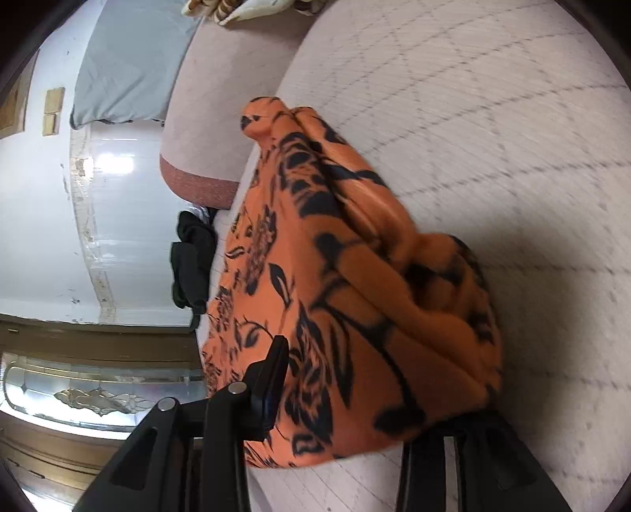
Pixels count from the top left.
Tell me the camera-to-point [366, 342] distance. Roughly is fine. Relative to the camera, point [366, 342] sits at a depth of 7 cm.
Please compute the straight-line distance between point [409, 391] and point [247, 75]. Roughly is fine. distance from point [409, 391] to point [247, 75] is roughly 41 cm
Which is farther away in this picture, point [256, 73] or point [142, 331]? Of the two, point [256, 73] and point [142, 331], the farther is point [142, 331].
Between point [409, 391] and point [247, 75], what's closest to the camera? Of point [409, 391] and point [247, 75], nearest the camera position is point [409, 391].
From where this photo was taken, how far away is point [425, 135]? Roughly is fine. The estimated depth of point [425, 135] from the camera is 9 cm.
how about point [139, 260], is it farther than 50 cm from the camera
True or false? true
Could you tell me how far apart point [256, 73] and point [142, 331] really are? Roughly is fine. The distance from point [256, 73] to point [142, 331] is 125 cm.
